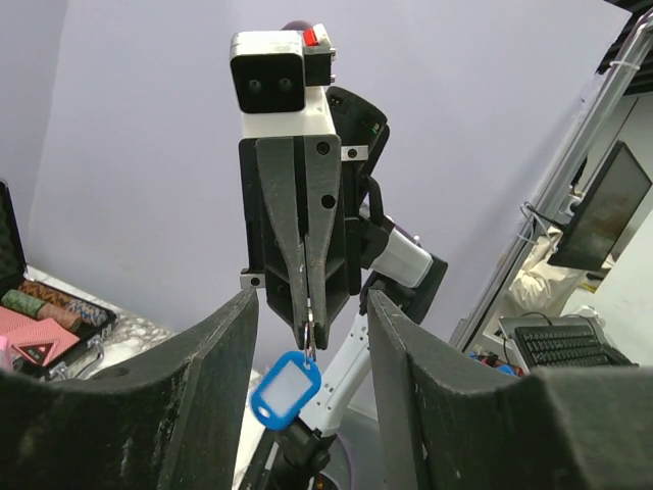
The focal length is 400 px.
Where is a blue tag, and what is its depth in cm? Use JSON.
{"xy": [293, 382], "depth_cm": 17.4}
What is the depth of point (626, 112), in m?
3.689
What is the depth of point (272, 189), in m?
0.222
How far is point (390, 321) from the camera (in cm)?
11.3
